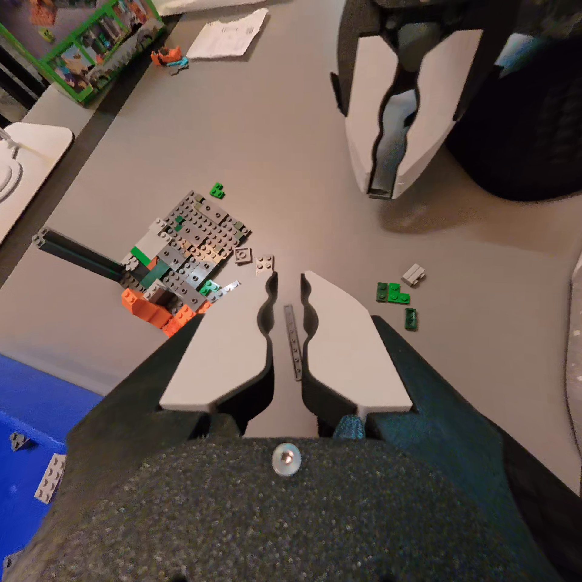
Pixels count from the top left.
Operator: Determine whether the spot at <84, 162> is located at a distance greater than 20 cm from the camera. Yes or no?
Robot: yes
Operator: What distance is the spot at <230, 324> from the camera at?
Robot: 8.9 cm
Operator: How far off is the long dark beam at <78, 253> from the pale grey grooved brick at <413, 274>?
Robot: 29.1 cm
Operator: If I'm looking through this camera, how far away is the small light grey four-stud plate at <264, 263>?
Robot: 23.4 cm
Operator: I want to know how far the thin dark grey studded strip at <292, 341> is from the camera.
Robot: 20.6 cm
